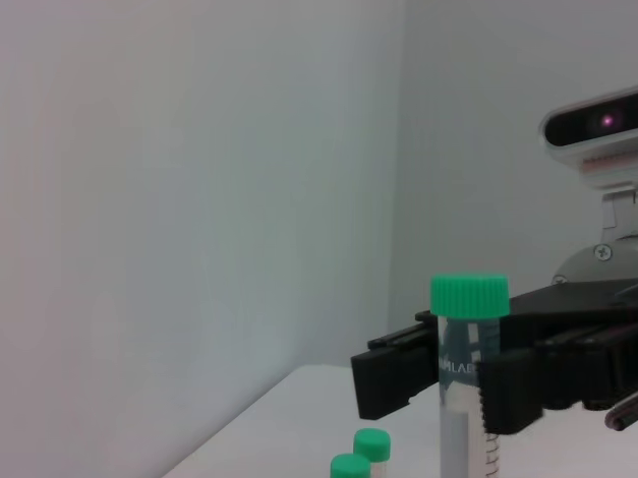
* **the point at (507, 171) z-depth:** 37.4 inches
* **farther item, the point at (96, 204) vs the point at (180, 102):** the point at (180, 102)
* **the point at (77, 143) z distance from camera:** 17.5 inches
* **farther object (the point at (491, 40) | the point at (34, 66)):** the point at (491, 40)
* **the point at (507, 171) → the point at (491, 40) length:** 7.7 inches
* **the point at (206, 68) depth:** 22.3 inches
